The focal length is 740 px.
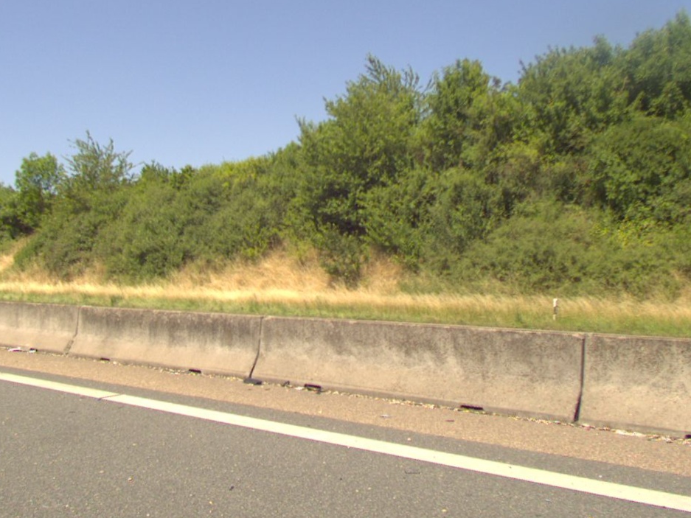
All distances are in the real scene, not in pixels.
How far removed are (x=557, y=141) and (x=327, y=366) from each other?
27287 mm

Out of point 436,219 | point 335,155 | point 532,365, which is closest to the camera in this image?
point 532,365

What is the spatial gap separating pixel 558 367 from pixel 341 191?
104 feet

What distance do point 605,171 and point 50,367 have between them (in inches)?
1042

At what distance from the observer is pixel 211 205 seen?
43.9 meters

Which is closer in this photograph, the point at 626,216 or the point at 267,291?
the point at 626,216

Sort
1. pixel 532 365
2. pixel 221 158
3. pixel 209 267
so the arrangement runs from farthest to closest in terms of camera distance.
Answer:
1. pixel 221 158
2. pixel 209 267
3. pixel 532 365

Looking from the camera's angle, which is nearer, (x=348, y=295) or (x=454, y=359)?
(x=454, y=359)

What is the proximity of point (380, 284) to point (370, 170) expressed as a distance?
6.99 m

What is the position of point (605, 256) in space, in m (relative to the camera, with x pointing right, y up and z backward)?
(9.21, 0.09, -27.76)

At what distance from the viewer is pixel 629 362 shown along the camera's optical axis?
22.8 ft

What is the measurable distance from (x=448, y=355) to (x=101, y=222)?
44.3 m

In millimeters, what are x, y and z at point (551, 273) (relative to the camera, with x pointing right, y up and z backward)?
(7588, -531, -28607)

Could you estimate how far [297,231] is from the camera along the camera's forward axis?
39.7 m

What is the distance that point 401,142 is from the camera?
133ft

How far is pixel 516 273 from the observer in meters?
28.9

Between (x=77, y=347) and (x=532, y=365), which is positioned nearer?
(x=532, y=365)

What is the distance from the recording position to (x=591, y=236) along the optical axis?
1168 inches

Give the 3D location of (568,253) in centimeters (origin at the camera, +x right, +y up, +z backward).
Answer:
(812, 18, -2848)

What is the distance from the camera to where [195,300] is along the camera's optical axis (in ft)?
112

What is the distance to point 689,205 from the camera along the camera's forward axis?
28905 millimetres

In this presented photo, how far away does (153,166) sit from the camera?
185 ft

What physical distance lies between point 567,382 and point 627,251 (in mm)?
21680
